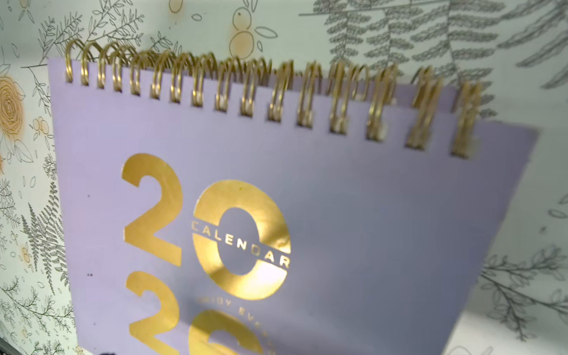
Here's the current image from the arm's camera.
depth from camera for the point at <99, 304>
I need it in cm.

12.2 cm

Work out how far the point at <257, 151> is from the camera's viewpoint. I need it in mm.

81 mm

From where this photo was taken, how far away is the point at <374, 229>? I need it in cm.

7.3 cm

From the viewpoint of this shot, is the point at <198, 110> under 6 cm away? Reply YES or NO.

NO

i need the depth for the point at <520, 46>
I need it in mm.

104 mm

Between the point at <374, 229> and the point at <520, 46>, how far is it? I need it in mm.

79 mm

